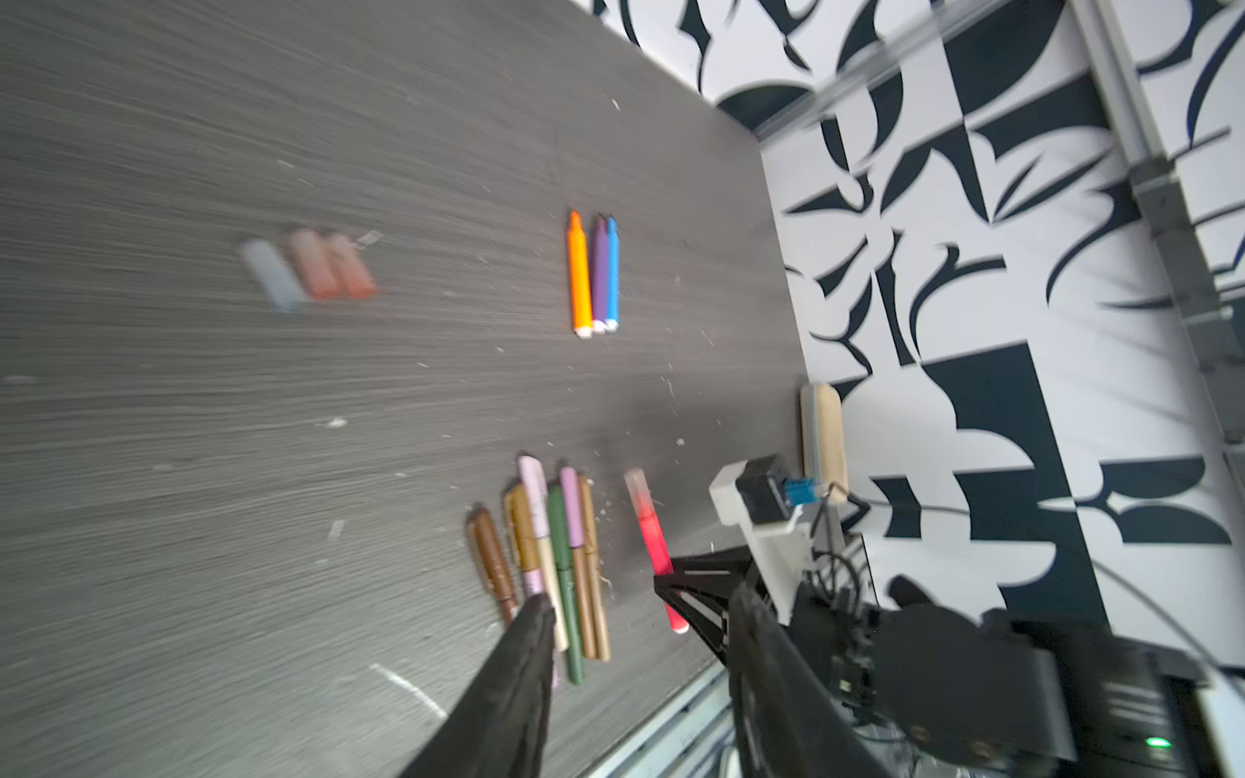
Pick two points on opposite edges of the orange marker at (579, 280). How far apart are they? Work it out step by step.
Physical size ≈ 12.0 cm
Edges: (575, 212), (584, 338)
Apparent size = √((584 − 575)² + (338 − 212)²) = 126 px
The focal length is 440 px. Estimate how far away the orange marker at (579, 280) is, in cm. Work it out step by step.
Depth = focal length × physical size ÷ apparent size = 440 × 12.0 ÷ 126 = 41.9 cm
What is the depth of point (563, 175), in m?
0.444
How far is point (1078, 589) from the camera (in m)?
0.585
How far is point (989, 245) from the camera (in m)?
0.643
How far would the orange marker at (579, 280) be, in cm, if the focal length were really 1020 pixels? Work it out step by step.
Depth = focal length × physical size ÷ apparent size = 1020 × 12.0 ÷ 126 = 97.1 cm
